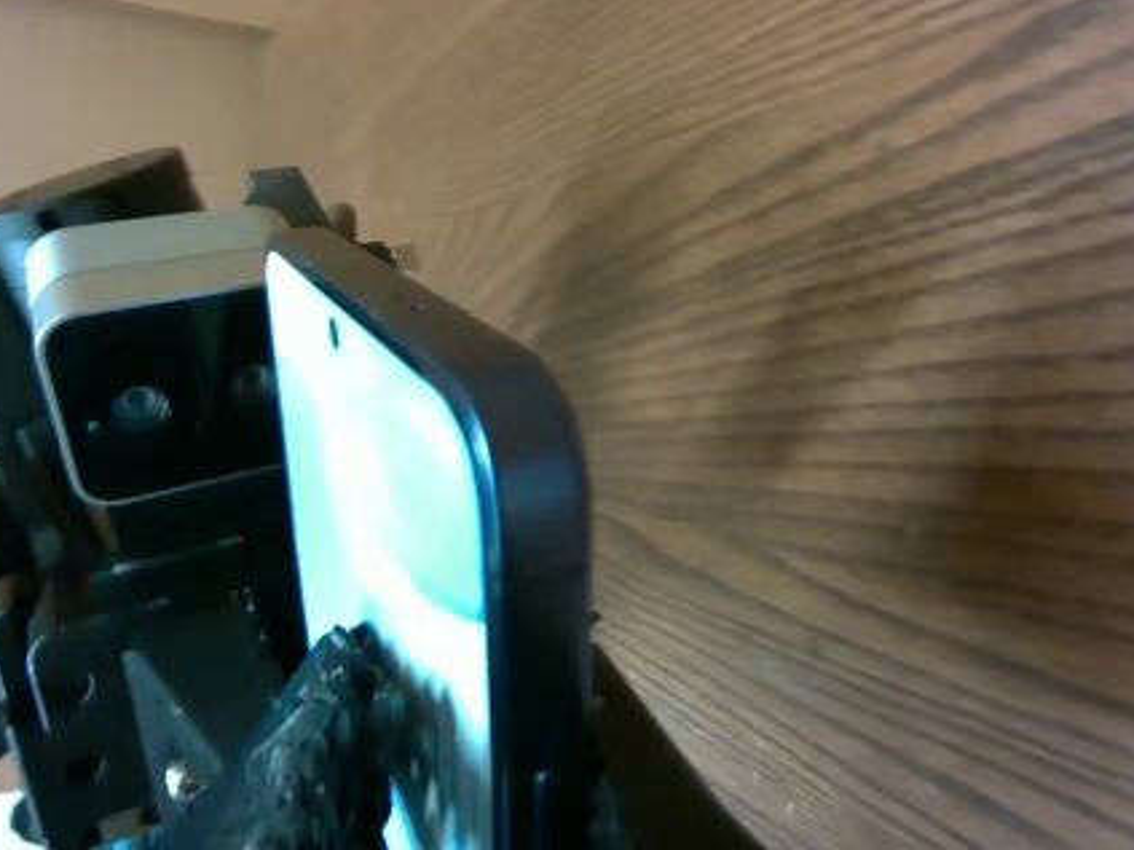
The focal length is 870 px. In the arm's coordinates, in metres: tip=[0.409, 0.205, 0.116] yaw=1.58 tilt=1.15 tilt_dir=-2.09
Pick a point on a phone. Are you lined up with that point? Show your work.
Phone: at (427, 419)
Where the gripper would land, going straight down: (1132, 576)
Gap right in the image ≈ 0.021 m (measured in the arm's xy plane; from this camera angle, the point appears left of the landing spot)
Gap up in the image ≈ 0.030 m
Image right, in the arm's axes = (cos(yaw), sin(yaw)) = (cos(1.58), sin(1.58)) = (-0.009, 1.000)
Image up, in the arm's axes = (-sin(yaw), cos(yaw)) = (-1.000, -0.009)
Move = gap right × image right + gap up × image up = 0.021 × (-0.009, 1.000) + 0.030 × (-1.000, -0.009) = (-0.030, 0.021) m
Goal = tip + move = (0.409, 0.205) + (-0.030, 0.021) = (0.379, 0.226) m
Distance to move = √((-0.030)² + 0.021²) = 0.037 m
Lined up (within 0.02 m)? 0.037 ≥ 0.02, so no
